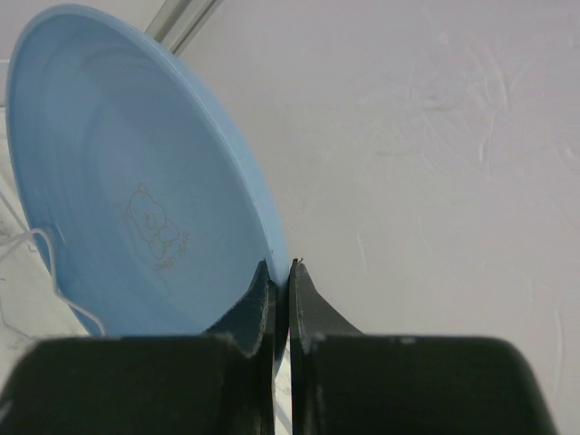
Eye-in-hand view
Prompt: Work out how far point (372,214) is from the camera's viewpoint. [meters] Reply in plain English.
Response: 0.383 m, roughly.

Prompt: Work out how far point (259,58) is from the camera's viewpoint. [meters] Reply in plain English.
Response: 0.352 m, roughly.

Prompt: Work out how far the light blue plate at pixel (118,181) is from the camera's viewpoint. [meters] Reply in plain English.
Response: 0.194 m, roughly.

